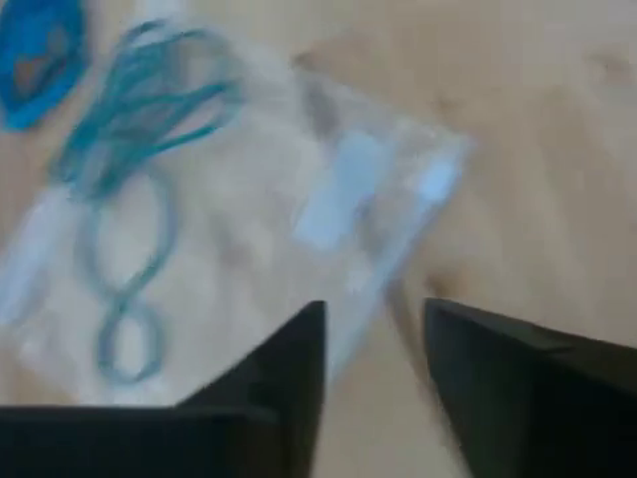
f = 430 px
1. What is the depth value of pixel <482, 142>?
15.0 centimetres.
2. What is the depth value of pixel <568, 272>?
13.7 centimetres.
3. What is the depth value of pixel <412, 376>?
14.6 centimetres.
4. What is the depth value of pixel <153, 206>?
18.3 centimetres.
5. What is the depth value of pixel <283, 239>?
16.5 centimetres.
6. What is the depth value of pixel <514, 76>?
14.9 centimetres.
